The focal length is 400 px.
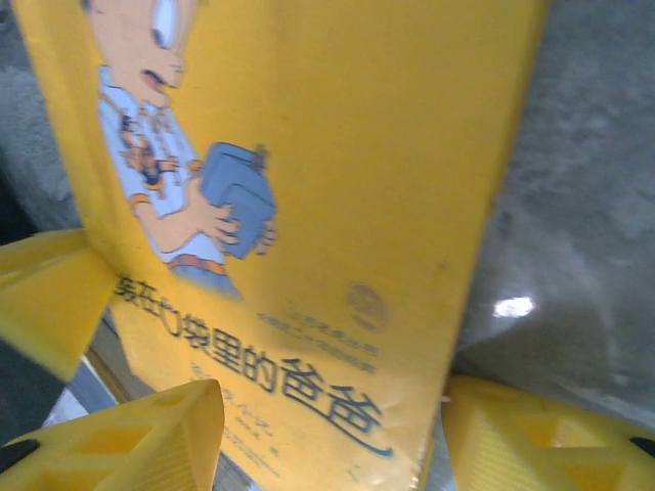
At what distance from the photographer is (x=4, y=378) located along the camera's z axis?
0.362 feet

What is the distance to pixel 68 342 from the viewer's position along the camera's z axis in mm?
130

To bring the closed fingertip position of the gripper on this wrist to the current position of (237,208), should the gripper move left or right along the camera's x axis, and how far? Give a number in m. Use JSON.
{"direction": "left", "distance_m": 0.023}

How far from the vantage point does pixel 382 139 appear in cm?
6.8

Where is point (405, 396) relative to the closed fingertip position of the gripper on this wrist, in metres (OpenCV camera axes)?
(0.016, -0.002, -0.005)

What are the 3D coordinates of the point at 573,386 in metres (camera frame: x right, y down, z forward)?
(0.047, 0.027, 0.076)

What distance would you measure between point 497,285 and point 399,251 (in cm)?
2.1

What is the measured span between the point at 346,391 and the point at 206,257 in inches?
2.06

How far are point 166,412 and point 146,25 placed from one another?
0.273 feet

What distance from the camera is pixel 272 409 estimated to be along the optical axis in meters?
0.123

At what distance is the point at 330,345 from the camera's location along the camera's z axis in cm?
9.6

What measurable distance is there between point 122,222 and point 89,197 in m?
0.021

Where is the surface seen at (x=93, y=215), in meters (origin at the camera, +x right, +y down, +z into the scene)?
(-0.085, -0.011, 0.144)

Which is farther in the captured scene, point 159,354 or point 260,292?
point 159,354

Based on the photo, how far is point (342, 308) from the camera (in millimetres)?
89

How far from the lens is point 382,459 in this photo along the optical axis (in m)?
0.102

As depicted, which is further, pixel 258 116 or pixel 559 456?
pixel 258 116

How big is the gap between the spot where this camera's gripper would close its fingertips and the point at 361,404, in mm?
9

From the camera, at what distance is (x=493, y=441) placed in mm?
66

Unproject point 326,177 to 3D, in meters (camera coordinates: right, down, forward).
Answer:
(-0.001, -0.013, 0.077)

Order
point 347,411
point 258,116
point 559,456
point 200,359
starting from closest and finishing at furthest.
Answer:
1. point 559,456
2. point 258,116
3. point 347,411
4. point 200,359

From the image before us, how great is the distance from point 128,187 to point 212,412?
0.074 m

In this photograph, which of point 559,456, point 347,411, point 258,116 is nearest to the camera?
point 559,456

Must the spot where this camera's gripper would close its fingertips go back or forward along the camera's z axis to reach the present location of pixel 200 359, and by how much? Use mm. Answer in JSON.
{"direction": "forward", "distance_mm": 48}

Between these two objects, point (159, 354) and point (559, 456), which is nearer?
point (559, 456)

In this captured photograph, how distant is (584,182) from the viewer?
61 millimetres
